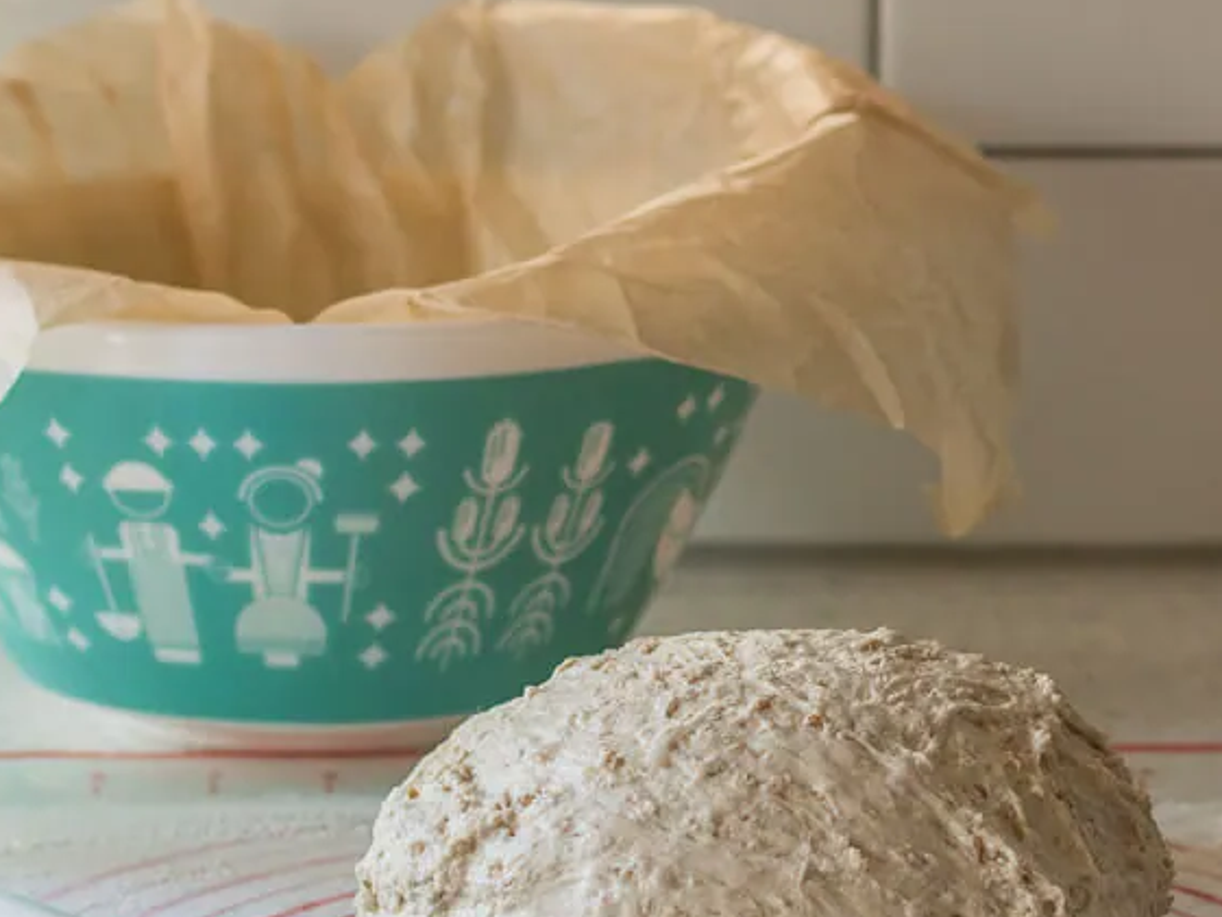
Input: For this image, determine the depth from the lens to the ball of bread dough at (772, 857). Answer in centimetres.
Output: 80.9
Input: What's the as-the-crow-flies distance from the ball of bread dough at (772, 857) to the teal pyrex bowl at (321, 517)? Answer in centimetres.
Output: 19.2
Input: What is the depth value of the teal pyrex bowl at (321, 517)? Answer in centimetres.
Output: 95.2
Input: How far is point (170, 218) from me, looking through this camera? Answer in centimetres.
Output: 113.4
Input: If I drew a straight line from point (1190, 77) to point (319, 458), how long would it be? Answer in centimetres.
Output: 33.8
